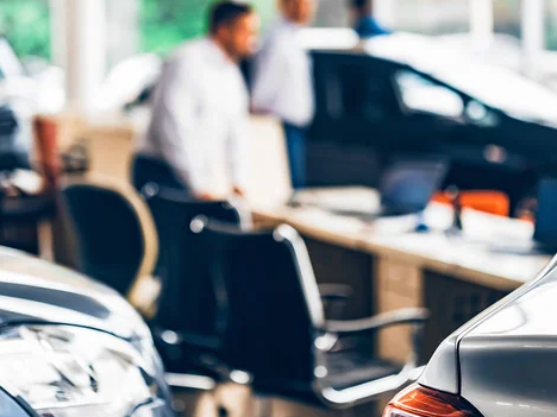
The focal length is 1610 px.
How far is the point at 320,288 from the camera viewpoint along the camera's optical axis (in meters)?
6.35

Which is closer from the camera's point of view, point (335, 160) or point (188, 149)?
point (188, 149)

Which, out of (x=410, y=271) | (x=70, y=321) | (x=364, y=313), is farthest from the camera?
(x=364, y=313)

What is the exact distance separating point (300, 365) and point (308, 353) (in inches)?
2.4

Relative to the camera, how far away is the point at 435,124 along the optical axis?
10616 mm

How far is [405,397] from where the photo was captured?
2052 millimetres

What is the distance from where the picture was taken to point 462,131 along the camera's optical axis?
1036 centimetres

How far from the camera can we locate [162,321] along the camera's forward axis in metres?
5.84

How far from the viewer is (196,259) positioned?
5.66 m

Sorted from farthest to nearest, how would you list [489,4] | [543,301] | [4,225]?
[489,4] → [4,225] → [543,301]

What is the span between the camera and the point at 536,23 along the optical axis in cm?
1671

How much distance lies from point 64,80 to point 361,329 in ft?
42.0

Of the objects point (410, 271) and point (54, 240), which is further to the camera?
point (54, 240)

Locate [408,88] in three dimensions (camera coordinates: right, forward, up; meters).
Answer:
(0.87, 10.82, 0.81)

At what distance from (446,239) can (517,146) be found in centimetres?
428

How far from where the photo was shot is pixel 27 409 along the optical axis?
270cm

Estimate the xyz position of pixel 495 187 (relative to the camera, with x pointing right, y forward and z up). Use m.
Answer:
(1.30, 9.61, 0.13)

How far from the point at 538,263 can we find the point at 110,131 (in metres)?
4.96

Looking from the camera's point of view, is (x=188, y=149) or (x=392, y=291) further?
(x=188, y=149)

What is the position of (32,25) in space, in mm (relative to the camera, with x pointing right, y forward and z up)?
(-2705, 17787, 2018)

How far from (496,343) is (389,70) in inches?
354

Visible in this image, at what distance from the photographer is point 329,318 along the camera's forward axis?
6.15m

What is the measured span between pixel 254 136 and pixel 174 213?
217 centimetres
